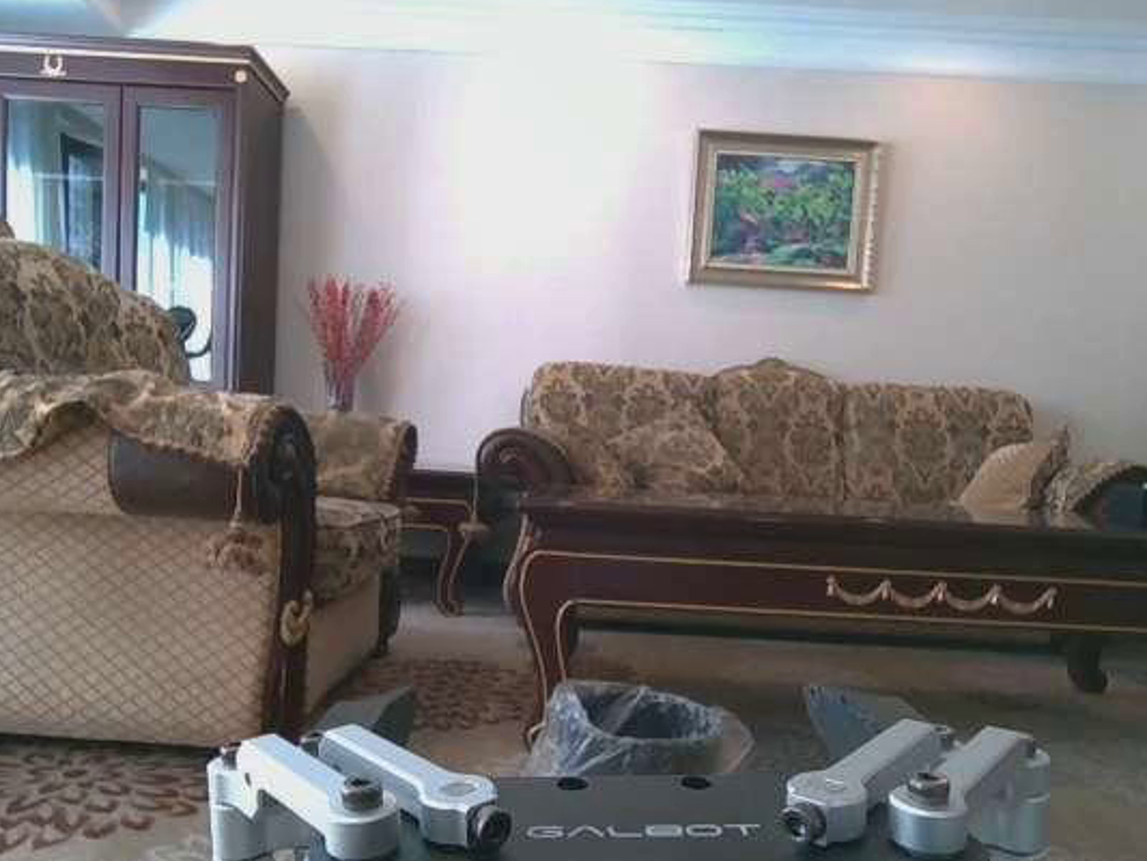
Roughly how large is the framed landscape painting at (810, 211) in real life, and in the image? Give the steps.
Physical size ≈ 77.4 cm
Opposite edges: (695, 205), (875, 215)
Size in pixels = √((875 - 695)² + (215 - 205)²) = 180 px
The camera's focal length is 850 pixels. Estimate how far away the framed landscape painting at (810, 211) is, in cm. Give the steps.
Depth = focal length × physical size / size in pixels = 850 × 77.4 / 180 = 365.5 cm
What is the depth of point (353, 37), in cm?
360.7
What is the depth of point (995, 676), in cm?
251.7
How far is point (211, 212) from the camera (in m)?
3.31
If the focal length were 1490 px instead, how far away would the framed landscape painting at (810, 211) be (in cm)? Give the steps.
Depth = focal length × physical size / size in pixels = 1490 × 77.4 / 180 = 640.7 cm
